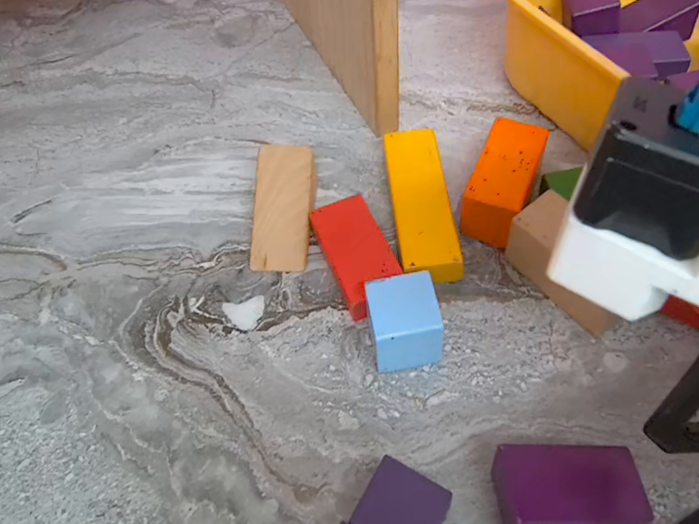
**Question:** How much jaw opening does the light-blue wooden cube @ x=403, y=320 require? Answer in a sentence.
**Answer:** From the image, the width of the light-blue wooden cube @ x=403, y=320 is estimated at 0.030 m.

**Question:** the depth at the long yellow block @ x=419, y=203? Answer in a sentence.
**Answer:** Along the camera's viewing axis, the long yellow block @ x=419, y=203 is 0.323 m out.

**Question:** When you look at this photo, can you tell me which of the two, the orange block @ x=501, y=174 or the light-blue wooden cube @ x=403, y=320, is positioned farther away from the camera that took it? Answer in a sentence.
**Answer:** Of the orange block @ x=501, y=174 and the light-blue wooden cube @ x=403, y=320, the one farther from the camera is the orange block.

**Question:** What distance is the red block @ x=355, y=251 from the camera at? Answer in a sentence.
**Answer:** From the viewpoint of this photo, the red block @ x=355, y=251 is 0.308 m away.

